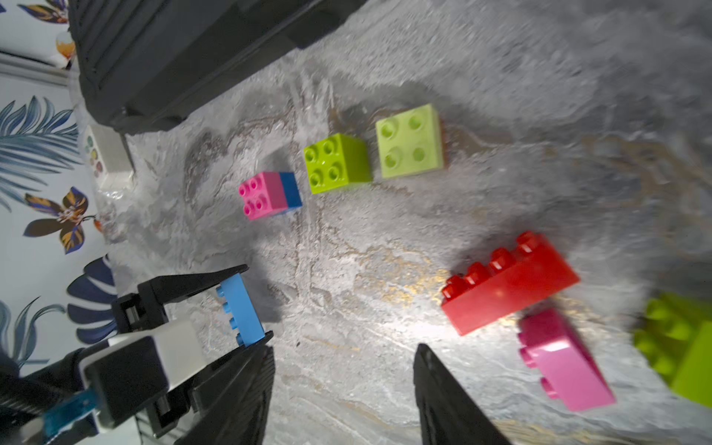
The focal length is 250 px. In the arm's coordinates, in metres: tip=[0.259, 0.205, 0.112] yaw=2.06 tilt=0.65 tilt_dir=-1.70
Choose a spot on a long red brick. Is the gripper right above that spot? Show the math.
Long red brick: pixel (508, 283)
Spot straight below the gripper: (420, 279)
Gap right in the picture ≈ 0.052 m
Gap up in the picture ≈ 0.017 m
Picture right, in the arm's axes = (cos(yaw), sin(yaw)) = (cos(2.06), sin(2.06)) = (-0.470, 0.883)
Picture up, in the arm's axes = (-sin(yaw), cos(yaw)) = (-0.883, -0.470)
Move = gap right · picture right + gap up · picture up = 0.052 · (-0.470, 0.883) + 0.017 · (-0.883, -0.470) = (-0.039, 0.038) m
Target = tip + move = (0.259, 0.205) + (-0.039, 0.038) = (0.220, 0.243) m
Distance to move = √((-0.039)² + 0.038²) = 0.054 m
Lined up (within 0.02 m)? 0.054 ≥ 0.02, so no
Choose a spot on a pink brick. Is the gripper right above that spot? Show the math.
Pink brick: pixel (566, 366)
Spot straight below the gripper: (420, 279)
Gap right in the picture ≈ 0.077 m
Gap up in the picture ≈ -0.016 m
Picture right, in the arm's axes = (cos(yaw), sin(yaw)) = (cos(2.06), sin(2.06)) = (-0.470, 0.883)
Picture up, in the arm's axes = (-sin(yaw), cos(yaw)) = (-0.883, -0.470)
Move = gap right · picture right + gap up · picture up = 0.077 · (-0.470, 0.883) + (-0.016) · (-0.883, -0.470) = (-0.022, 0.076) m
Target = tip + move = (0.259, 0.205) + (-0.022, 0.076) = (0.237, 0.281) m
Distance to move = √((-0.022)² + 0.076²) = 0.079 m
Lined up (within 0.02 m)? 0.079 ≥ 0.02, so no
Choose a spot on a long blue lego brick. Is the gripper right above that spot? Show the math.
Long blue lego brick: pixel (240, 310)
Spot straight below the gripper: (420, 279)
Gap right in the picture ≈ -0.165 m
Gap up in the picture ≈ -0.050 m
Picture right, in the arm's axes = (cos(yaw), sin(yaw)) = (cos(2.06), sin(2.06)) = (-0.470, 0.883)
Picture up, in the arm's axes = (-sin(yaw), cos(yaw)) = (-0.883, -0.470)
Move = gap right · picture right + gap up · picture up = -0.165 · (-0.470, 0.883) + (-0.050) · (-0.883, -0.470) = (0.122, -0.122) m
Target = tip + move = (0.259, 0.205) + (0.122, -0.122) = (0.381, 0.083) m
Distance to move = √(0.122² + (-0.122)²) = 0.173 m
Lined up (within 0.02 m)? 0.173 ≥ 0.02, so no
